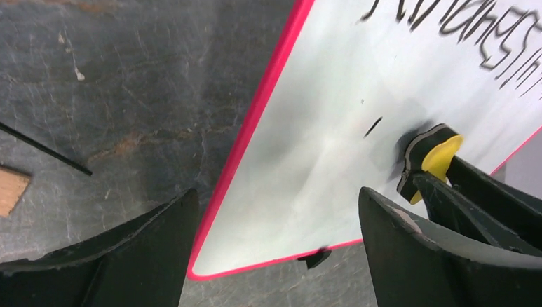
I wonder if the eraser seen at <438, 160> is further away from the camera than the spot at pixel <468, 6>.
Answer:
Yes.
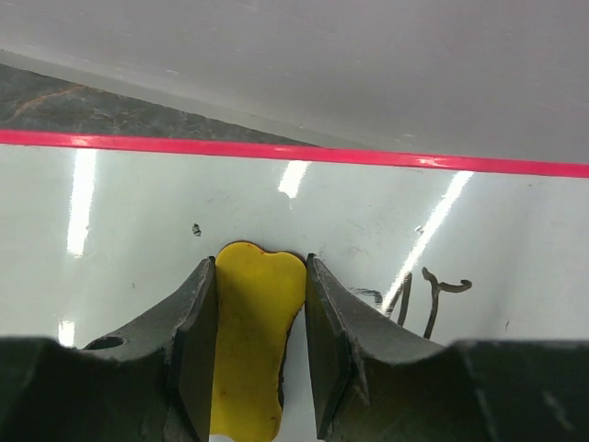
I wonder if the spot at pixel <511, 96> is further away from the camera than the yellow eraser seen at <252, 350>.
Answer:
Yes.
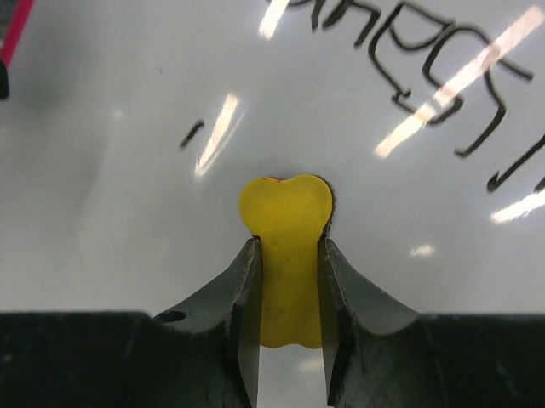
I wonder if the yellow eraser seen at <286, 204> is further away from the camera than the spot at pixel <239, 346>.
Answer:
Yes.
